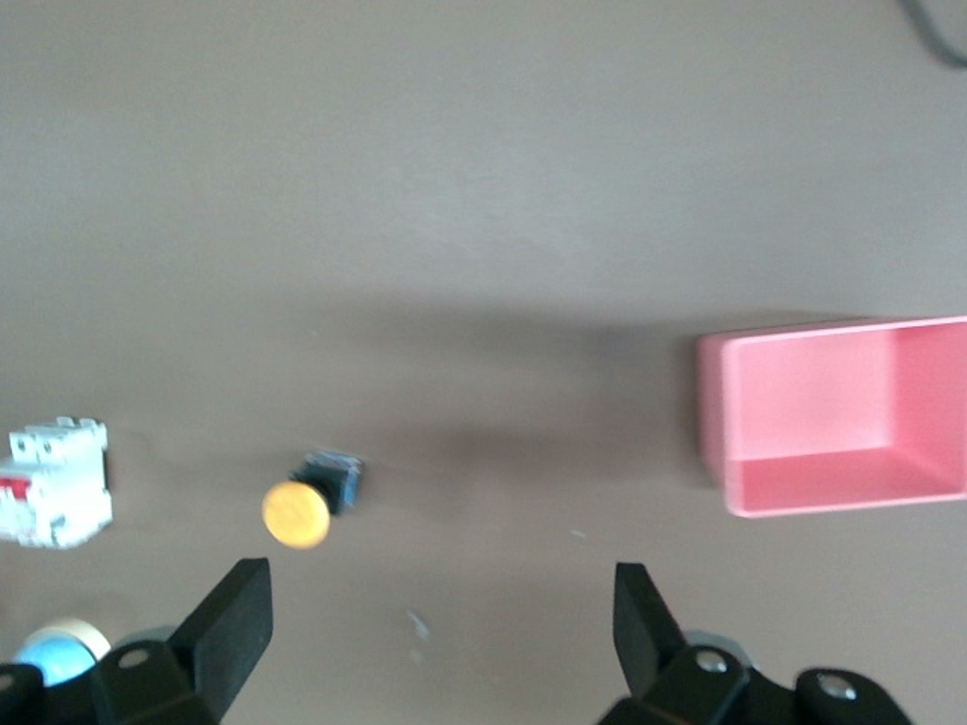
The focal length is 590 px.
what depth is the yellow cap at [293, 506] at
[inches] 13.6 inches
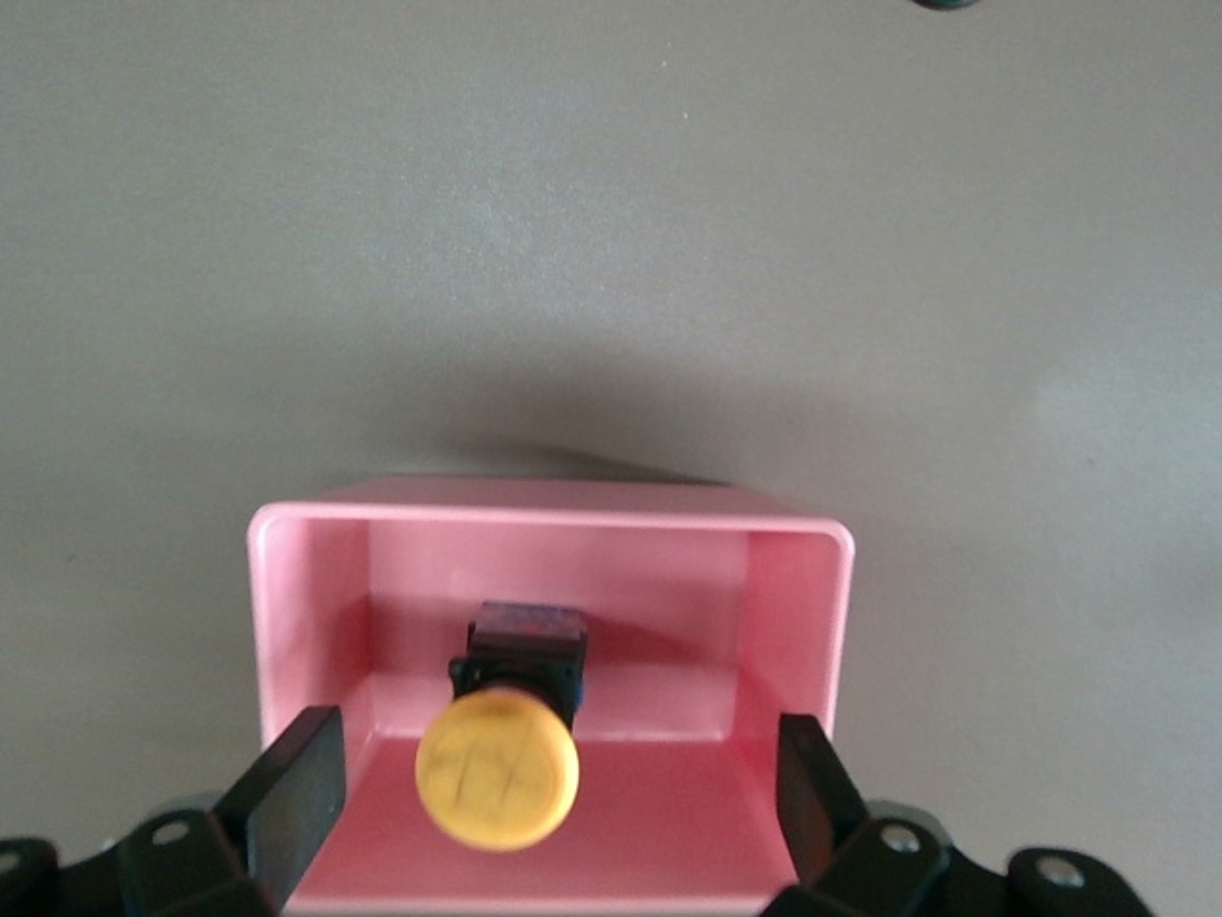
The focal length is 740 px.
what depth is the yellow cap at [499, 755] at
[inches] 6.8 inches
